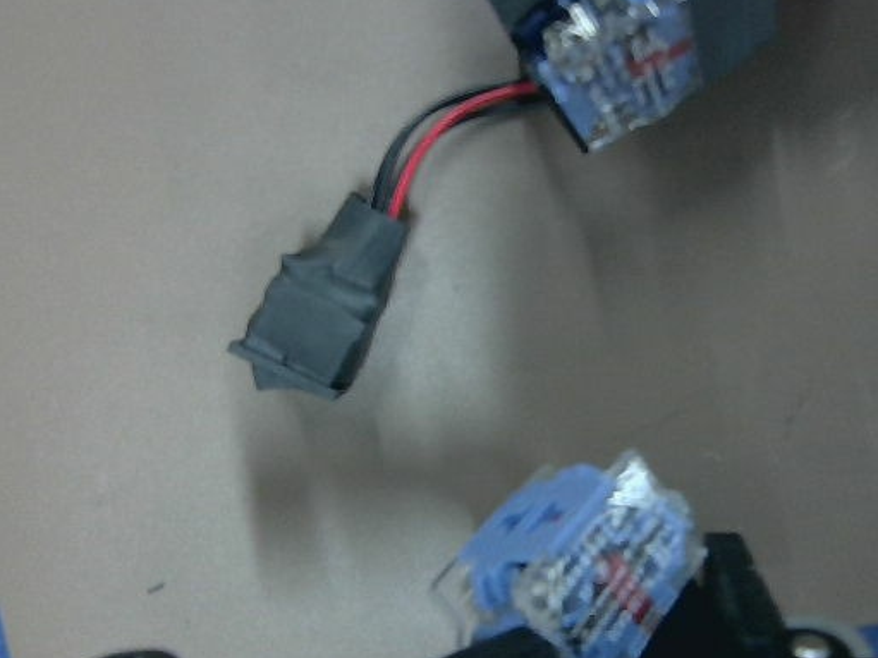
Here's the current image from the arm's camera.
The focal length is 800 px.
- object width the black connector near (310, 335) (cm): 1.9
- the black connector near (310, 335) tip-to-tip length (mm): 37
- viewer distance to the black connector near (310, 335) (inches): 5.6
